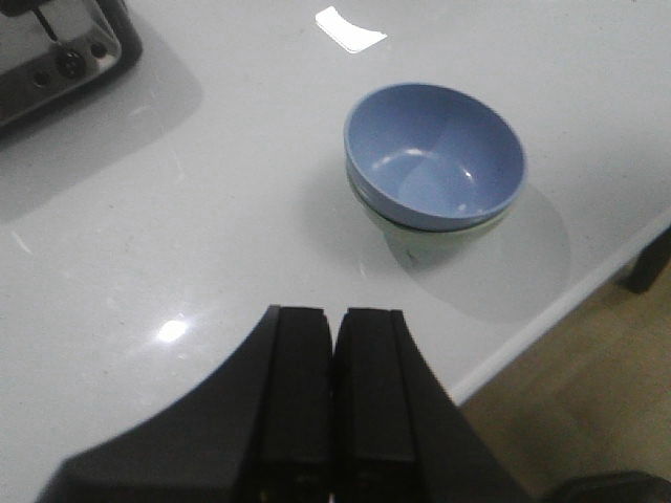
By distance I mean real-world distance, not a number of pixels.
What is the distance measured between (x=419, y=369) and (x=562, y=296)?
0.325 metres

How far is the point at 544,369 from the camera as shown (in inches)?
43.90

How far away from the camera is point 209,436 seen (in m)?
0.070

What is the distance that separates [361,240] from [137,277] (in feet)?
0.611

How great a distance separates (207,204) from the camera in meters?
0.460

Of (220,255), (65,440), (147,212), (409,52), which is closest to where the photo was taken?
(65,440)

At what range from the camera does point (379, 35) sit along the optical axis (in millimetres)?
569

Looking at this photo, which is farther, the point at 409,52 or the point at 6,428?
the point at 409,52

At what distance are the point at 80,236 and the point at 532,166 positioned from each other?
400 millimetres

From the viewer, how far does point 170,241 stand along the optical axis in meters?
0.442

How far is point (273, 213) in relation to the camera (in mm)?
447

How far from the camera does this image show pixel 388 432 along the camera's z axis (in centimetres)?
7.6

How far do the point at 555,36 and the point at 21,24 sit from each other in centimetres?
51.6

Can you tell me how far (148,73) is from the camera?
22.43 inches

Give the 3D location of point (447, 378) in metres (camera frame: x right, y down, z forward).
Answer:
(0.076, 0.103, 0.354)

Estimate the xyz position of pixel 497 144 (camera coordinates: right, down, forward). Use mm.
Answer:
(126, -66, 404)

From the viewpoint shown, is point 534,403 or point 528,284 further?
point 534,403

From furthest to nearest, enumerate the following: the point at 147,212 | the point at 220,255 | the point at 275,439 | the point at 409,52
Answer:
the point at 409,52 > the point at 147,212 > the point at 220,255 > the point at 275,439

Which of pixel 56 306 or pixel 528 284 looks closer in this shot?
pixel 528 284

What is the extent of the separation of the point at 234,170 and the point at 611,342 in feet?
3.290

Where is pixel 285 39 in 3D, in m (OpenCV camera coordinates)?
(-0.057, -0.213, 0.582)

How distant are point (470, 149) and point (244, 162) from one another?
8.07 inches

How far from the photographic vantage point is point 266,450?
0.241 ft
